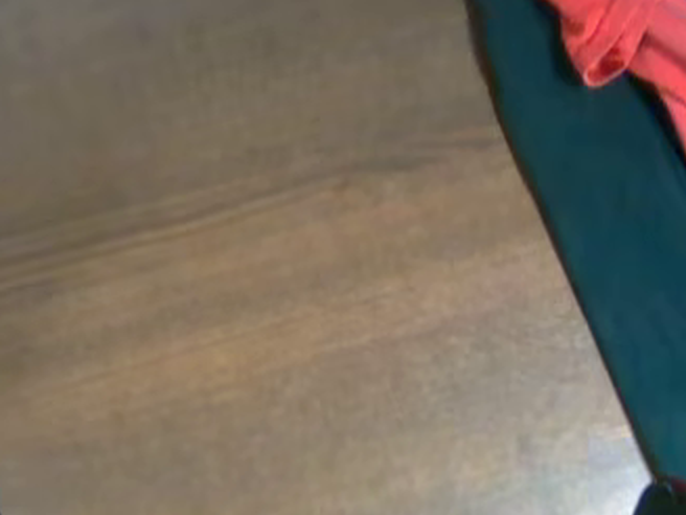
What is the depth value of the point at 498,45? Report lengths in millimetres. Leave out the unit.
447
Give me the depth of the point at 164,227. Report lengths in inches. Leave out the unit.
16.9
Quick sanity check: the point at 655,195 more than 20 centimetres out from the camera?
Yes
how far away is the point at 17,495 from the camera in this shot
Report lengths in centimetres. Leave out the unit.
38.3
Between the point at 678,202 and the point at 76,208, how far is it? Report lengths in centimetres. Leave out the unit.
37.3
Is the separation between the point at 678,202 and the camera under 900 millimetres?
Yes
